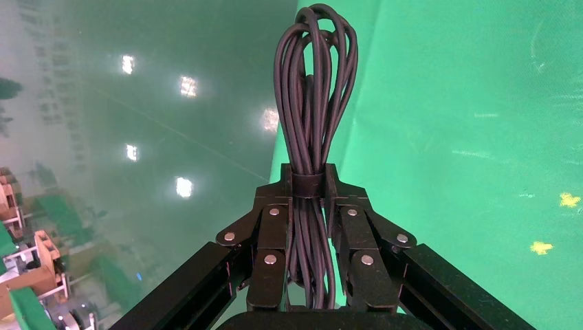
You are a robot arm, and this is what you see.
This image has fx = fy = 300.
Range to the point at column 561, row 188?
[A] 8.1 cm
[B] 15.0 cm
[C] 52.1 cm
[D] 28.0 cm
D

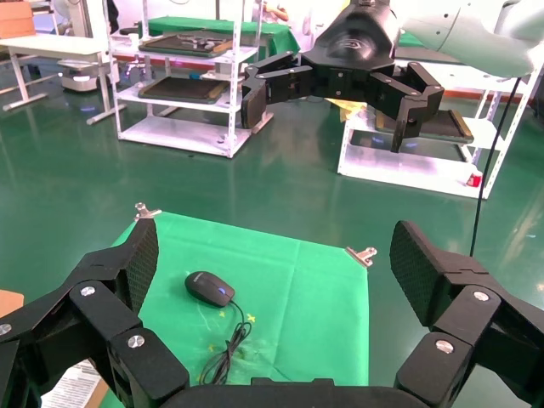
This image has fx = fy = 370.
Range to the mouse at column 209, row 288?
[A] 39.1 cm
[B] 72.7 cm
B

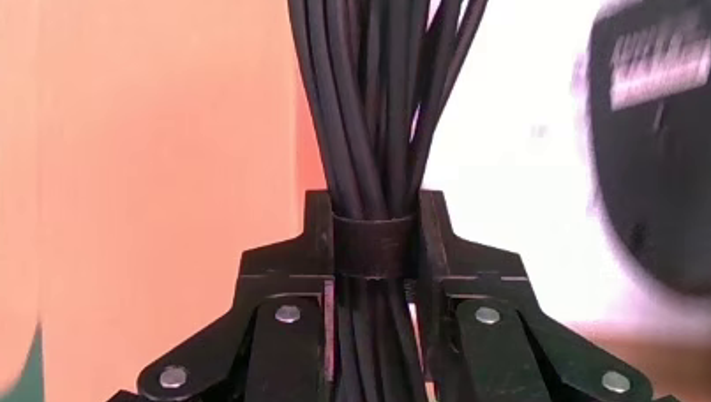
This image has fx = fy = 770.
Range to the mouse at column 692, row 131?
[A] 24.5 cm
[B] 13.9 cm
A

